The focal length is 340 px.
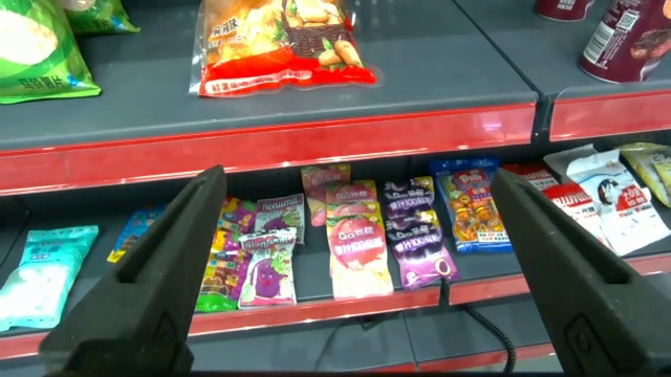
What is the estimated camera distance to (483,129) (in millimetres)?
328

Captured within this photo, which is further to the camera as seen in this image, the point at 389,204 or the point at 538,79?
the point at 389,204

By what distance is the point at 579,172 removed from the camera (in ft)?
2.451

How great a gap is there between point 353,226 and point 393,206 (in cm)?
11.5

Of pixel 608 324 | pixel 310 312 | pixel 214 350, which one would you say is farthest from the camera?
pixel 214 350

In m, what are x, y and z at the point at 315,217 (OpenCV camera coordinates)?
(-0.044, 0.053, 0.729)

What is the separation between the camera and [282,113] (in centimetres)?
31.1

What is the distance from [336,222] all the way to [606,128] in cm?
45.7

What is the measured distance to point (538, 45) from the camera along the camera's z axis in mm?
398

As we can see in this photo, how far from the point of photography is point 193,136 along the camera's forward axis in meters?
0.302

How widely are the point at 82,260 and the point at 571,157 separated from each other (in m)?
1.079

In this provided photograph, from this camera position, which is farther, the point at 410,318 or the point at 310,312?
the point at 410,318

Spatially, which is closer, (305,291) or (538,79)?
(538,79)

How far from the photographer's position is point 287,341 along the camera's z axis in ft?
3.083

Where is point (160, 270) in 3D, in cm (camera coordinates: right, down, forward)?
(-4.0, 1.8, 7.8)

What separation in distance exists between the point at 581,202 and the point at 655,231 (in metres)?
0.157

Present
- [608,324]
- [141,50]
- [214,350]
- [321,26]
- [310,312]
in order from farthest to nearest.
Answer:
1. [214,350]
2. [310,312]
3. [141,50]
4. [321,26]
5. [608,324]

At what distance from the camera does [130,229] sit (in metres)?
0.704

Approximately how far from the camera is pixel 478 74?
0.356 metres

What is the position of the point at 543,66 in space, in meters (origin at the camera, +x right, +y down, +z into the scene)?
(0.224, -0.136, 0.366)

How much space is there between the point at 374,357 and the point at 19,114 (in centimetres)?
89.2

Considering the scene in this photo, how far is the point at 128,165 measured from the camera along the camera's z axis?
1.014 feet

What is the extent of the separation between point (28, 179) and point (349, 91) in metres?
0.311
